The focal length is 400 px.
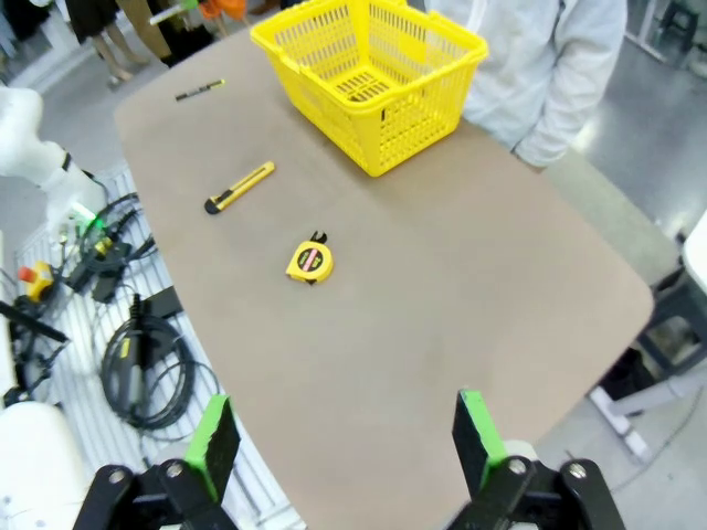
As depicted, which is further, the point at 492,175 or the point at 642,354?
the point at 642,354

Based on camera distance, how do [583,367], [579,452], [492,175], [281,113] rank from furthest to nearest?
[579,452]
[281,113]
[492,175]
[583,367]

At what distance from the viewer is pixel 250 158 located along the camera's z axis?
78.5cm

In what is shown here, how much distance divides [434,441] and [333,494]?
15.1cm

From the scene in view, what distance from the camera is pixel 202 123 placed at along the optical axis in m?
0.901

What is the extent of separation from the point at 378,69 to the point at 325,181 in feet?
1.005

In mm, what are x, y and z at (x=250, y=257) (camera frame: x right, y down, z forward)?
(-160, -34, 679)

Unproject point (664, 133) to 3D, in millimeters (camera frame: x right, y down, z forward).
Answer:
(1645, -741, 1496)

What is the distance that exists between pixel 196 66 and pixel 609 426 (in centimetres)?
181.6

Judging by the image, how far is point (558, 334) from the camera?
1.549 ft

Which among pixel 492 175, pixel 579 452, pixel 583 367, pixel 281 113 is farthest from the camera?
pixel 579 452

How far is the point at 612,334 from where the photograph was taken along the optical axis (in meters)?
0.446

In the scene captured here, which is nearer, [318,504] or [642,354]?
[318,504]

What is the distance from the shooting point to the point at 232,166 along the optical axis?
0.793 meters

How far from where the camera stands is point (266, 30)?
638mm

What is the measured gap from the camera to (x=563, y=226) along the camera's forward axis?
1.720ft

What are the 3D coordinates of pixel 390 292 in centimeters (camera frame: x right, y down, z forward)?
(6.7, 2.1, 57.3)

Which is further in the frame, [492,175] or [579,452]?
[579,452]

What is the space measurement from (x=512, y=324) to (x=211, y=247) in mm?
526

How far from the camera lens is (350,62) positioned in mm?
782

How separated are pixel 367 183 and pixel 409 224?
0.112 meters

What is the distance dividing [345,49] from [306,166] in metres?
0.283

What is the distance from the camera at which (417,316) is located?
0.546 metres
